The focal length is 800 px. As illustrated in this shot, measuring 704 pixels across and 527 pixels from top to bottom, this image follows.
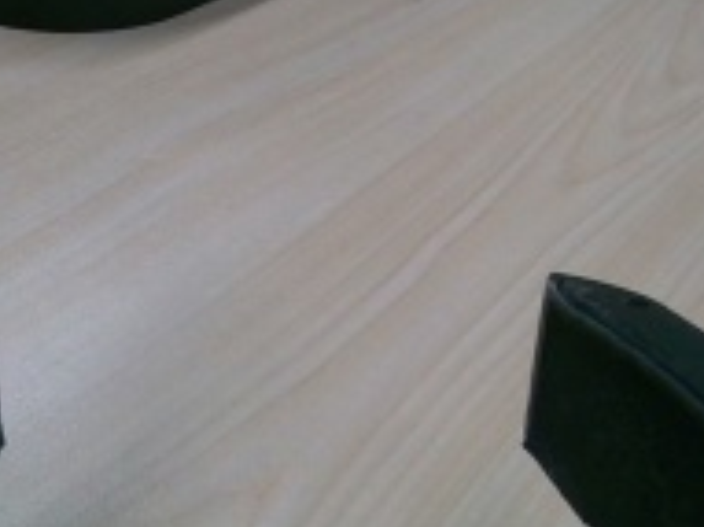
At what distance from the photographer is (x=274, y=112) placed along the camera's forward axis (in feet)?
0.721

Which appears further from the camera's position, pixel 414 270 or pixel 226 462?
pixel 414 270

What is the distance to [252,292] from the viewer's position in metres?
0.183

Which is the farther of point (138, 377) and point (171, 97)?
point (171, 97)

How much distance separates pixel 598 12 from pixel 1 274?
0.246 metres

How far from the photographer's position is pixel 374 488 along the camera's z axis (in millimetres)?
169

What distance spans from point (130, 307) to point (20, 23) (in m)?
0.088

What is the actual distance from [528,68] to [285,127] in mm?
100

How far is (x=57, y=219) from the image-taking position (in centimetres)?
17.2

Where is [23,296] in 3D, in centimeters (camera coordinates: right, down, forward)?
(-6.9, 0.7, 15.8)

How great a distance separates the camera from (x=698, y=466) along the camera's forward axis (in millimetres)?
77

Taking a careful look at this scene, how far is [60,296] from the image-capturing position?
162 millimetres

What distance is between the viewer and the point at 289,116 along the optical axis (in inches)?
8.72

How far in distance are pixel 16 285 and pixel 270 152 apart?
79 millimetres

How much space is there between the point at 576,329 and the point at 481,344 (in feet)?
0.364

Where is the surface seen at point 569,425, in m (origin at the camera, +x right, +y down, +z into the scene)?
(0.024, 0.018, 0.096)

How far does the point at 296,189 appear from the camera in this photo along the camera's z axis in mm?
207

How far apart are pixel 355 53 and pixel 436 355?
102mm

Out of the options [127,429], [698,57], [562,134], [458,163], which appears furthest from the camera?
[698,57]

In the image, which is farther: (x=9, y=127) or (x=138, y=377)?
(x=9, y=127)

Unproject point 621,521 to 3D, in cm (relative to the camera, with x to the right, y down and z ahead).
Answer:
(2.7, 2.7, 8.9)

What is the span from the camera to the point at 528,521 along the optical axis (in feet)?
0.592

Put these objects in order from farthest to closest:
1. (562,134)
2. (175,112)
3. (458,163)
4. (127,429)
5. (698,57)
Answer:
(698,57)
(562,134)
(458,163)
(175,112)
(127,429)
